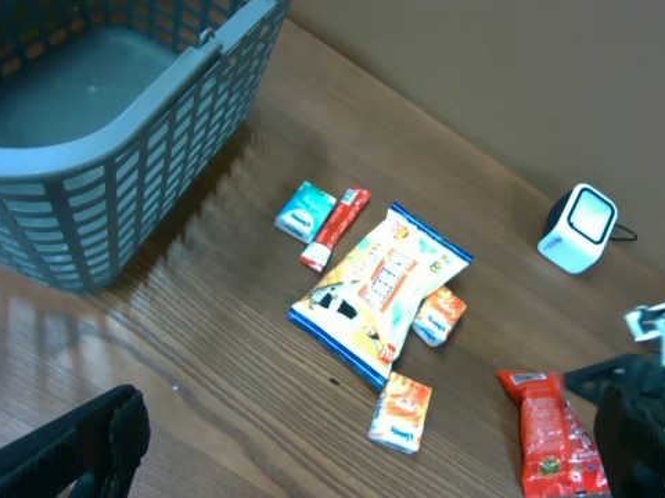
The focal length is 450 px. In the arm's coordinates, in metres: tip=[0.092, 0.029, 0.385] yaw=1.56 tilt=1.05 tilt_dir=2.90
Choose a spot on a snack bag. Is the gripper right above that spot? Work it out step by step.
Snack bag: at (358, 310)
Going straight down, the gripper lands at: (210, 493)
Gap right in the image ≈ 0.132 m
Gap up in the image ≈ 0.196 m
Image right, in the arm's axes = (cos(yaw), sin(yaw)) = (cos(1.56), sin(1.56)) = (0.011, 1.000)
Image up, in the arm's axes = (-sin(yaw), cos(yaw)) = (-1.000, 0.011)
Move = gap right × image right + gap up × image up = 0.132 × (0.011, 1.000) + 0.196 × (-1.000, 0.011) = (-0.195, 0.134) m
New position = tip + move = (0.092, 0.029) + (-0.195, 0.134) = (-0.103, 0.163) m
Length of the move = √((-0.195)² + 0.134²) = 0.237 m
Lined up (within 0.02 m)? 0.237 ≥ 0.02, so no
